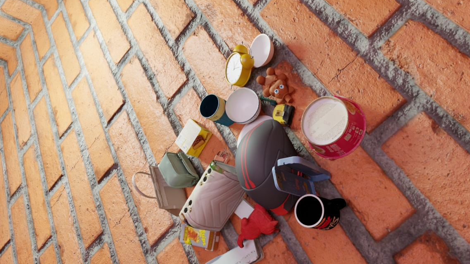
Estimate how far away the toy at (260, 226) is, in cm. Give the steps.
Edge pixels: (237, 240), (278, 222)
True span ≈ 12.5 cm
Span in pixels = √((278 − 237)² + (240 − 222)²) = 45 px
Focal length ≈ 380 px
Distance = focal length × true span / span in pixels = 380 × 12.5 / 45 = 105.6 cm
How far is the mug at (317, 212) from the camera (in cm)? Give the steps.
Edge pixels: (294, 209), (340, 215)
True span ≈ 11.7 cm
Span in pixels = √((340 − 294)² + (215 − 209)²) = 46 px
Distance = focal length × true span / span in pixels = 380 × 11.7 / 46 = 96.7 cm
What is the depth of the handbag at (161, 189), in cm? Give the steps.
Edge pixels: (132, 175), (178, 215)
True span ≈ 20.4 cm
Span in pixels = √((178 − 132)² + (215 − 175)²) = 61 px
Distance = focal length × true span / span in pixels = 380 × 20.4 / 61 = 127.1 cm
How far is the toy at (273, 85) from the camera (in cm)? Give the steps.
Edge pixels: (257, 77), (293, 101)
True span ≈ 13.4 cm
Span in pixels = √((293 − 257)² + (101 − 77)²) = 43 px
Distance = focal length × true span / span in pixels = 380 × 13.4 / 43 = 118.4 cm
